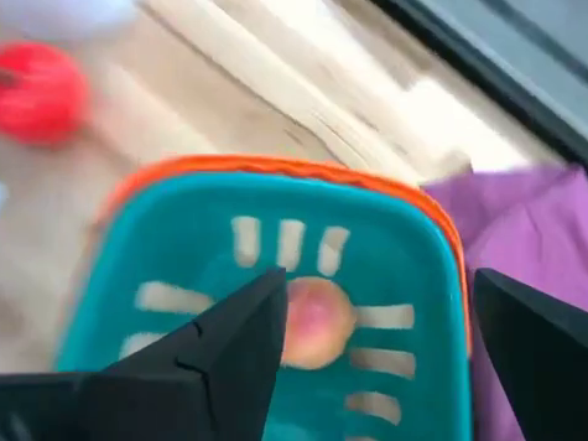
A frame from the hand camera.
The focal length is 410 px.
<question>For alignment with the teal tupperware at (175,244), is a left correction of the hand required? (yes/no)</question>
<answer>yes</answer>
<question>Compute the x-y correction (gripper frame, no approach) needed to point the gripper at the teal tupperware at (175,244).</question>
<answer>104 mm to the left, 32 mm down</answer>
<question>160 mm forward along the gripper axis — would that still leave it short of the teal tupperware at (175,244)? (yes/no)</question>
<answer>no</answer>
